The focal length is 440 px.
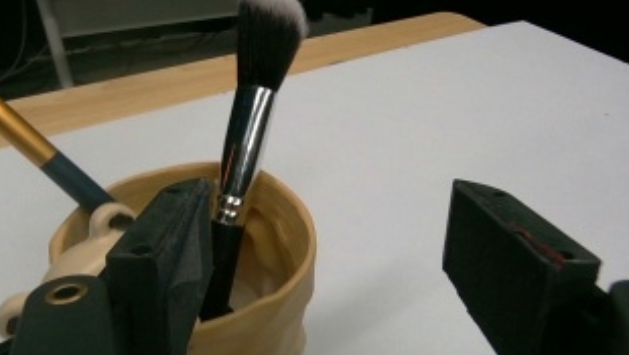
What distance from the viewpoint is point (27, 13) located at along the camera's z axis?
4.369ft

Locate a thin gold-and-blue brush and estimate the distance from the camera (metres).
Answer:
[9,120], 0.112 metres

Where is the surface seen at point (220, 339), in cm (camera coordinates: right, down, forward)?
(-2.4, 4.1, 10.9)

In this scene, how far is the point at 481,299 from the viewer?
0.288 ft

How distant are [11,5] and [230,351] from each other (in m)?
1.59

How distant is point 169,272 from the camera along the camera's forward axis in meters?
0.07

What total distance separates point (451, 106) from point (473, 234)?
0.29 m

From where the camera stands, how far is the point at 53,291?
0.06 m

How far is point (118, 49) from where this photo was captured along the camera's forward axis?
1867 mm

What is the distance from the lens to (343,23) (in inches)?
92.71

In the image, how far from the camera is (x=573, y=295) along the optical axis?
6.9 cm

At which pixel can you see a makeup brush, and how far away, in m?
[248,130], 0.143 m

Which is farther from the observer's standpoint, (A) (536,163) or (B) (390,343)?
(A) (536,163)

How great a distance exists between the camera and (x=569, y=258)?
7.0 cm

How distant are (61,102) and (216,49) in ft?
5.73

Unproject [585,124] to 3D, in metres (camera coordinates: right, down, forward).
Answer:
(0.214, -0.041, 0.362)

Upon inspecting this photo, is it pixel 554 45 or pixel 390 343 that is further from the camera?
pixel 554 45

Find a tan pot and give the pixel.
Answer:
(262, 282)

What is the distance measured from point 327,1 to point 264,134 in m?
2.18

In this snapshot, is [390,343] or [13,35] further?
[13,35]
